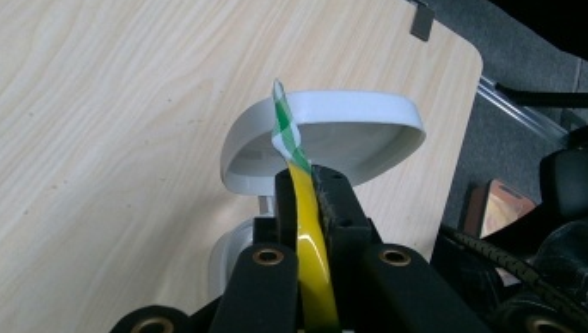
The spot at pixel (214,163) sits 287mm from the camera.
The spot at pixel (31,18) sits 275mm from the camera.
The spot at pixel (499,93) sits 1332mm from the camera.
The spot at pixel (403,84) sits 376mm from the camera.
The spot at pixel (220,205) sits 278mm from the camera.
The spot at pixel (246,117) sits 105mm from the camera.
